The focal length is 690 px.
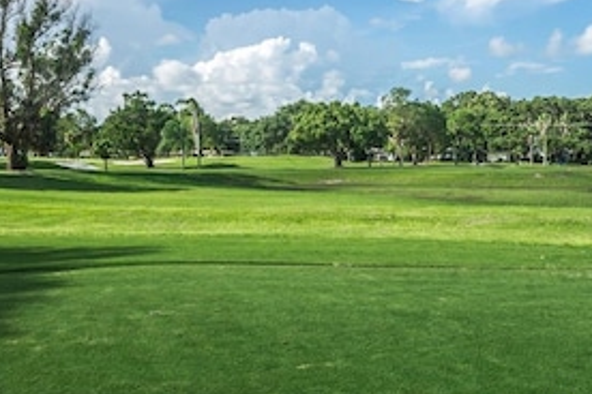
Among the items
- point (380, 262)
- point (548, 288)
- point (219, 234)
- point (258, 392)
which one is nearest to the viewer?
point (258, 392)

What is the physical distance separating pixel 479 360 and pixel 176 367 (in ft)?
10.9

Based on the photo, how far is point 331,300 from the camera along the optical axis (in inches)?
444

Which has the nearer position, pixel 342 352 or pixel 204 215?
pixel 342 352

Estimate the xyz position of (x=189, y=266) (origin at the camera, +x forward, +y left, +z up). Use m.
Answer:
(15.51, 2.19, -1.47)

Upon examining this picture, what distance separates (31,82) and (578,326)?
57.8 m

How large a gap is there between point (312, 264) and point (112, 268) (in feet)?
13.7

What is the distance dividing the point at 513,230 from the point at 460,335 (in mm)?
15641

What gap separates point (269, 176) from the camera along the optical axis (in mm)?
75677

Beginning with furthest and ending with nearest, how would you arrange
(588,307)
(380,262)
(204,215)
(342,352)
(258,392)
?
(204,215), (380,262), (588,307), (342,352), (258,392)

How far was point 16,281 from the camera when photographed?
13.8 m

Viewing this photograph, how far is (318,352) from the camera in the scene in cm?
828

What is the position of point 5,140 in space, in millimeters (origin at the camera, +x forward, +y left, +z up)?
(58703, 22638, 4710)

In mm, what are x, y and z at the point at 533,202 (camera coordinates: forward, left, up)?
(38121, -13719, -362)

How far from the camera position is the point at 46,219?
2891 cm

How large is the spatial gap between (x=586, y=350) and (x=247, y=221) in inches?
819

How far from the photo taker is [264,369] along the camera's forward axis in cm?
766

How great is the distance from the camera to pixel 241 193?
44.8 metres

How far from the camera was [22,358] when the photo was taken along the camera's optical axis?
8.42 meters

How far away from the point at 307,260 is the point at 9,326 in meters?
7.62

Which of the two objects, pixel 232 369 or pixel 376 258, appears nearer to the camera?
pixel 232 369

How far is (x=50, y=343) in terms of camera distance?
9057mm

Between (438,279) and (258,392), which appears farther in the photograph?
(438,279)
